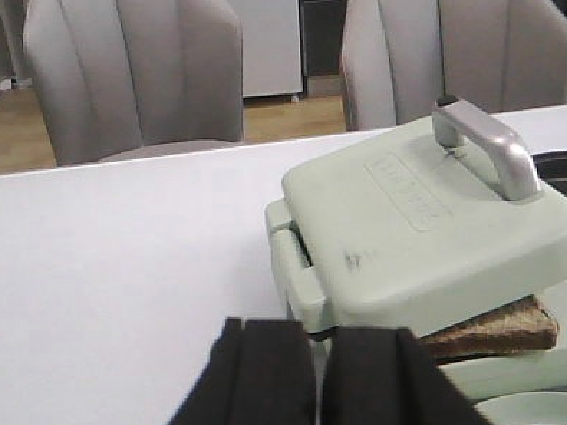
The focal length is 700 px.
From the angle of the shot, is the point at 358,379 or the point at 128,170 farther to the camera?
the point at 128,170

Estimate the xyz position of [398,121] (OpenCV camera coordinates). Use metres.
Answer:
(0.235, -0.187, 1.427)

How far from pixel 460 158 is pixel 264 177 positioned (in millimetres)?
348

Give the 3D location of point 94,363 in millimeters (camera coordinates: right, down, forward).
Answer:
(-142, 114, 544)

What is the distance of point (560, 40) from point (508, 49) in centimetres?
10.2

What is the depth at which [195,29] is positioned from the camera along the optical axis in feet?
5.501

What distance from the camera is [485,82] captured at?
1.420 meters

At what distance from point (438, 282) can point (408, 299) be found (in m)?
0.020

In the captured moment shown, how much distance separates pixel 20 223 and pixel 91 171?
139 millimetres

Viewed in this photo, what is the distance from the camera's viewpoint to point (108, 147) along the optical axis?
1.715m

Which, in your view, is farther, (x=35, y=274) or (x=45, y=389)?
(x=35, y=274)

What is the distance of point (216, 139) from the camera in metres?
1.771

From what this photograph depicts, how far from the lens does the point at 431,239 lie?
0.438 meters

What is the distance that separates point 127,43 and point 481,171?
4.464 feet

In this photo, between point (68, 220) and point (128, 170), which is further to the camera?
point (128, 170)

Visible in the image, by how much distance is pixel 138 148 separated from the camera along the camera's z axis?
1.767m

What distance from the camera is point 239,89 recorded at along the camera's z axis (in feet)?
5.608

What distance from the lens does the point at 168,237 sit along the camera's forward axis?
2.349 ft

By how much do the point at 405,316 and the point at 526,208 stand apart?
10.5 cm

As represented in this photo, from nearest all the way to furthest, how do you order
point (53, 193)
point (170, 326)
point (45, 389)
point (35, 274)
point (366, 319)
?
point (366, 319), point (45, 389), point (170, 326), point (35, 274), point (53, 193)

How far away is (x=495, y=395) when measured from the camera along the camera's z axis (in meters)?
0.440

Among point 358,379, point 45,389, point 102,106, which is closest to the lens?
point 358,379

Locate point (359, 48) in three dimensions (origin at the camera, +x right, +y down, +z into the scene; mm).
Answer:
(143, -310, 1318)
